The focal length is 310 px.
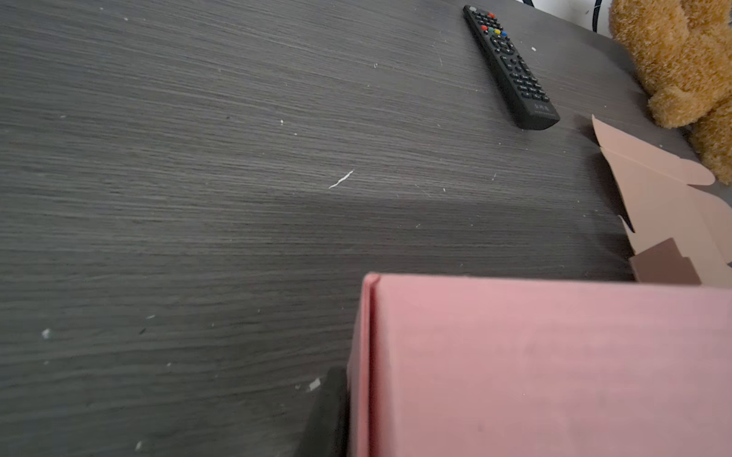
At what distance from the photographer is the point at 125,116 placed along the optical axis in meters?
0.171

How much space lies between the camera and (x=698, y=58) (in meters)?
0.416

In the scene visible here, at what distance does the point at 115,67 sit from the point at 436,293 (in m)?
0.230

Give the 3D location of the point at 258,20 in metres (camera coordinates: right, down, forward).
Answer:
(-0.089, -0.160, 0.240)

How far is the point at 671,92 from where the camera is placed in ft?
1.323

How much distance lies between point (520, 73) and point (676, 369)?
1.073ft

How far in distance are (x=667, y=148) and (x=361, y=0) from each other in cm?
44.4

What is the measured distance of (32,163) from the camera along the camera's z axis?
145 mm

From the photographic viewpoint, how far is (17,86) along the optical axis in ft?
0.510

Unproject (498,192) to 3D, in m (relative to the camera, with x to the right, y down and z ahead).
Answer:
(0.110, -0.030, 0.260)

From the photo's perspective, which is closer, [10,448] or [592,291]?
[592,291]

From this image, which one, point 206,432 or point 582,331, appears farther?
point 206,432

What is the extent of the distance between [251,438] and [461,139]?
0.247 metres

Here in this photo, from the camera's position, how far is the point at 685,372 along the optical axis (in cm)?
6.5

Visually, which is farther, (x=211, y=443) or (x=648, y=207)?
(x=648, y=207)

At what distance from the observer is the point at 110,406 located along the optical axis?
0.126 meters

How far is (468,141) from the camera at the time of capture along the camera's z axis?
0.899 feet

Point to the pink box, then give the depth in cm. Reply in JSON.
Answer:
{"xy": [573, 377], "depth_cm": 6.1}
